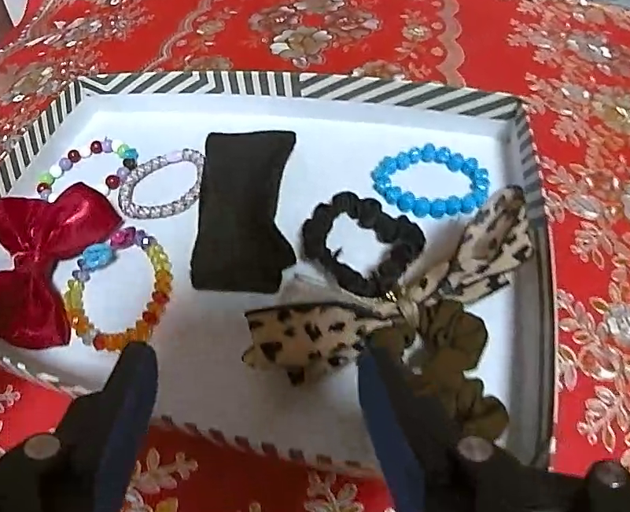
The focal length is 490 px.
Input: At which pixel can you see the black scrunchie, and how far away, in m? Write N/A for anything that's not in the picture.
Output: (361,244), 0.259 metres
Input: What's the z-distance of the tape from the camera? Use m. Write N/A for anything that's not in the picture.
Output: N/A
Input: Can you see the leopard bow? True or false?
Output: true
